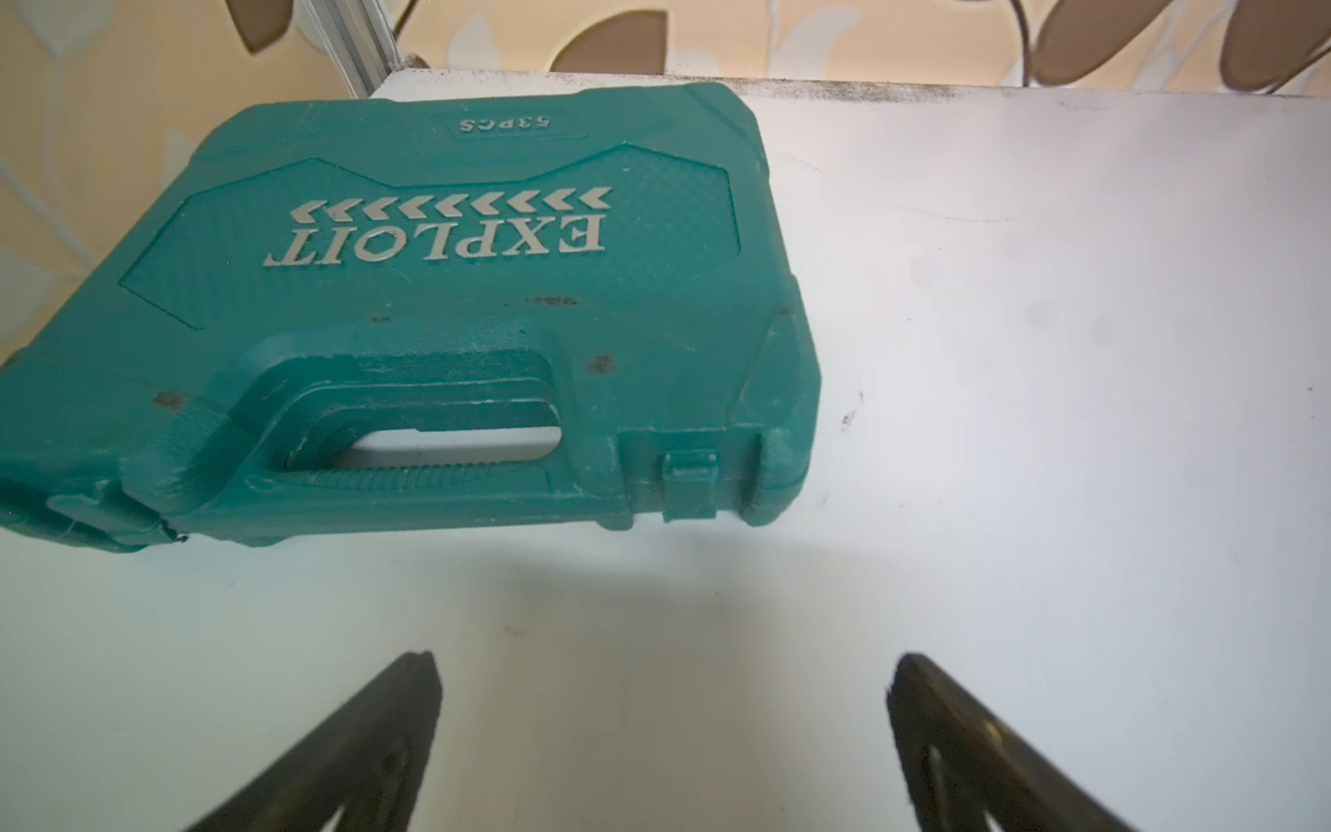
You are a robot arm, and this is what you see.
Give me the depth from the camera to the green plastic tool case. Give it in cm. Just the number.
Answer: 15.1
